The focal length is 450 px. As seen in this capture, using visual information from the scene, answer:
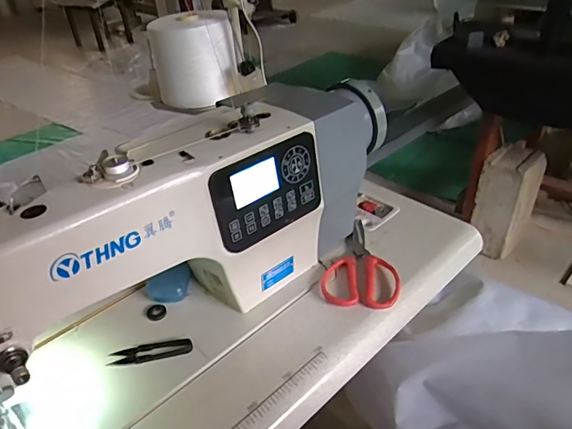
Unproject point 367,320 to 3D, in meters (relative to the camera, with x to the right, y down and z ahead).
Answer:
(0.105, 0.136, 0.579)

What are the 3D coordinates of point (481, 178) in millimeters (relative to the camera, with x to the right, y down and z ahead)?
(730, -134, 1674)

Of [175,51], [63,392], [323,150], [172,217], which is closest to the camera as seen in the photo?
[172,217]

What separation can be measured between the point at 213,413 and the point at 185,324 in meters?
0.133

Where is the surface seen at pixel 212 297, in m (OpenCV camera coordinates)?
(-0.101, 0.114, 0.623)

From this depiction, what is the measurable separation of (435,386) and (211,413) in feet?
1.539

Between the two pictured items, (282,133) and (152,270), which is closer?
(152,270)

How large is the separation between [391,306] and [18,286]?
0.427m

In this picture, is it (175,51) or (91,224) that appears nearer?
(91,224)

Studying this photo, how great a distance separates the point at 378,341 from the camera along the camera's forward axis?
0.572 m

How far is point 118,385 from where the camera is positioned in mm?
516

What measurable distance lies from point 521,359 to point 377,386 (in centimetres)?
26.2

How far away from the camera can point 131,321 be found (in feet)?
1.931

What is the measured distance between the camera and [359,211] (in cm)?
76.3

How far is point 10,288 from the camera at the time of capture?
0.370 meters

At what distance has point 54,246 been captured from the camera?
385 mm

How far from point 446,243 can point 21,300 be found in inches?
22.30

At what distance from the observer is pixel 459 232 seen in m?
0.710

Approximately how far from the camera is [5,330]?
1.261 ft

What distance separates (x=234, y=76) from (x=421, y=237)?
467mm

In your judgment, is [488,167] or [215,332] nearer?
[215,332]

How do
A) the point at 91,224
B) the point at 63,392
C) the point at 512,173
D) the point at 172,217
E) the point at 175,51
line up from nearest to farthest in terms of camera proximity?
the point at 91,224, the point at 172,217, the point at 63,392, the point at 175,51, the point at 512,173

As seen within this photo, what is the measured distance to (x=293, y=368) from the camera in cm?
52.1
